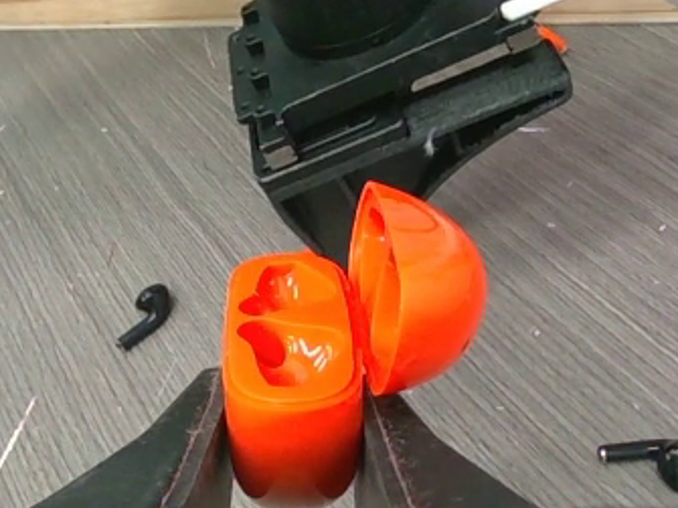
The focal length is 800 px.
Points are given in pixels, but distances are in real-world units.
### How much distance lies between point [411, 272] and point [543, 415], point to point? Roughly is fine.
187 millimetres

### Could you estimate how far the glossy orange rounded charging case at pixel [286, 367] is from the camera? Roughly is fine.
115 millimetres

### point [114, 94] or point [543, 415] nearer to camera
point [543, 415]

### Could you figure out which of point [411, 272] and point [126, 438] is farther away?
point [126, 438]

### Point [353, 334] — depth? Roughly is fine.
121 millimetres

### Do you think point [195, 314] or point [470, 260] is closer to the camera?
point [470, 260]

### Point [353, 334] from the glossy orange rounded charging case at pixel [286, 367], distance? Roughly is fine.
12 millimetres

